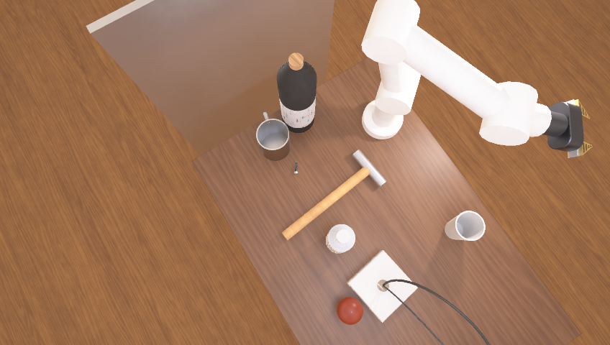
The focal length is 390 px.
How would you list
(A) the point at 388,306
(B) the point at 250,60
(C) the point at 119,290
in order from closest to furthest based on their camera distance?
(A) the point at 388,306 → (B) the point at 250,60 → (C) the point at 119,290

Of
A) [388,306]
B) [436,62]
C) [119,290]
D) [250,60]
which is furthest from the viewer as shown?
[119,290]

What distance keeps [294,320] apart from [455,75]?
0.66 meters

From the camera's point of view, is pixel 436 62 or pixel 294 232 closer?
pixel 436 62

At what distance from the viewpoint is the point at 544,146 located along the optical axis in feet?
6.51

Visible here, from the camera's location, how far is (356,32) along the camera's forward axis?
2140mm

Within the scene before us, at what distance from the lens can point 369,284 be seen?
94.3 centimetres

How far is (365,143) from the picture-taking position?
106.6 centimetres

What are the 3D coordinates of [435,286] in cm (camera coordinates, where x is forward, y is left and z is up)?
(97.8, -32.4, -28.3)

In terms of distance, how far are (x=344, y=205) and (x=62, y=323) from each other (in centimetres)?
154.0

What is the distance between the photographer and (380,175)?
1.02 metres

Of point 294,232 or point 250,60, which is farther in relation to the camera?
point 250,60

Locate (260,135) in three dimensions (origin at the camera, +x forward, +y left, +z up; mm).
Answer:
(1020, 114, 96)

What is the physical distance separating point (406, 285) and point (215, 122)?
878mm

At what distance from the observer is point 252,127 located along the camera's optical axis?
3.533 feet

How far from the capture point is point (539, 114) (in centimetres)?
71.1

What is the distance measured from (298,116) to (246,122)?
0.67 metres

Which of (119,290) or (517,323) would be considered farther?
(119,290)

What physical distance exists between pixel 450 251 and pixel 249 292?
3.565 ft

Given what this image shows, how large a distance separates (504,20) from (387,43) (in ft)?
6.15

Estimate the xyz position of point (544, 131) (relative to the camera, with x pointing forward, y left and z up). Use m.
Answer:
(0.729, -0.444, 0.075)

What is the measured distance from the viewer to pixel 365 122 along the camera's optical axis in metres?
1.05

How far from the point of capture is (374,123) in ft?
3.42
